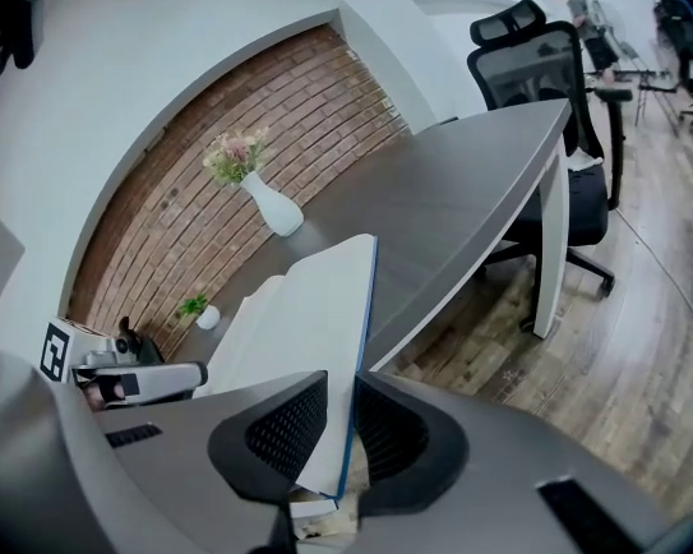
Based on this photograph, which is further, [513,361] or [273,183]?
[273,183]

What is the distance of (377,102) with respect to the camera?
78.5cm

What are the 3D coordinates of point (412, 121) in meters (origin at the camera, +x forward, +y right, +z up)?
(0.826, 0.349, 0.814)

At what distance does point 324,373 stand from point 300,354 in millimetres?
42

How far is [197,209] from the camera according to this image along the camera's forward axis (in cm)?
68.0

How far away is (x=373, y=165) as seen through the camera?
1.699 feet

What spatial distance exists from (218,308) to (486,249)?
676 mm

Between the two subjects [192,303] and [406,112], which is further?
[406,112]

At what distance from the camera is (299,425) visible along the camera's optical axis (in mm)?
81

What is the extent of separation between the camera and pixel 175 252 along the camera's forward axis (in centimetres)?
69.2

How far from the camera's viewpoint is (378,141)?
33.82 inches

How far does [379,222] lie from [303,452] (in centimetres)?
23.0

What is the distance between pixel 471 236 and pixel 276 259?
0.412 meters

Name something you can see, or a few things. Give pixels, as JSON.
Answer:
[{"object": "office chair", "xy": [553, 84]}]

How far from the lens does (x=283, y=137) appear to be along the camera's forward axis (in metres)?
0.712

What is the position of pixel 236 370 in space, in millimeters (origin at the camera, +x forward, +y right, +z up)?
(178, -117, -100)

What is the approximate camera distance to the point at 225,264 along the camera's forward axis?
0.795 m

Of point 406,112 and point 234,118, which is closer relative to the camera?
point 234,118
